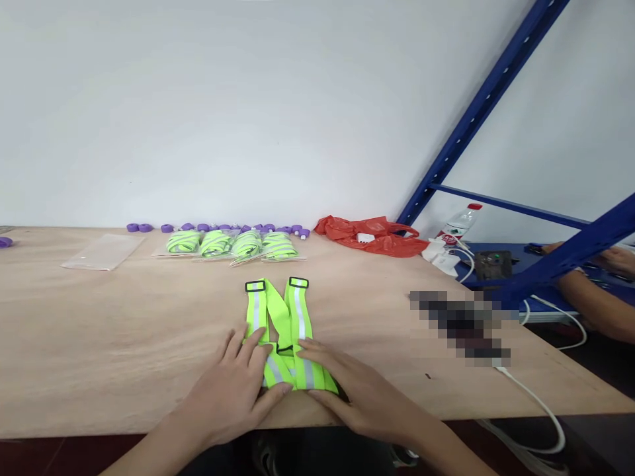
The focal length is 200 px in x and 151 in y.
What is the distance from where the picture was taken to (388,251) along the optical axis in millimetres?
732

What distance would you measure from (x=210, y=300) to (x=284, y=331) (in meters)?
0.16

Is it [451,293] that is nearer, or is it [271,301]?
[271,301]

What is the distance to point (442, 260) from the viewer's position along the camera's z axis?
728 mm

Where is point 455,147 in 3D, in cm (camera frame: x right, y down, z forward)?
(36.3, -33.7, 70.8)

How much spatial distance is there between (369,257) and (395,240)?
143mm

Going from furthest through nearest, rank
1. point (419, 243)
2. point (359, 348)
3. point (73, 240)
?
point (419, 243) > point (73, 240) > point (359, 348)

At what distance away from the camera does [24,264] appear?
31.3 centimetres

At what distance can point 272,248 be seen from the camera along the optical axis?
0.57 metres

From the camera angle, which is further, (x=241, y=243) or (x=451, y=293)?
(x=451, y=293)

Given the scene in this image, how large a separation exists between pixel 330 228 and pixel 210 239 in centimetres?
39.5

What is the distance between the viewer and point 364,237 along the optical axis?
75.8 cm

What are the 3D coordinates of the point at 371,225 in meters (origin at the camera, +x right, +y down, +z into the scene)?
(0.181, -0.061, 0.831)

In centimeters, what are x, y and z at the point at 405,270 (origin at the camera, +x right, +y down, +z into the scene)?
(22.7, 11.8, 66.3)

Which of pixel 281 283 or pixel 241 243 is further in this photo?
pixel 241 243

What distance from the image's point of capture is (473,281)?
0.68m

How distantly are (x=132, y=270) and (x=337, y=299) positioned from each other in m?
0.49

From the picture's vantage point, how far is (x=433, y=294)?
0.52 m

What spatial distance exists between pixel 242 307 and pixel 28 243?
0.69 m

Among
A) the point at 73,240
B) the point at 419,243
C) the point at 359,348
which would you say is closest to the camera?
the point at 359,348

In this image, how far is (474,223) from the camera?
2.940 feet

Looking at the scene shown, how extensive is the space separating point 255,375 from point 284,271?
11.54 inches

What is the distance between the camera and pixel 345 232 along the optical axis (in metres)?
0.74
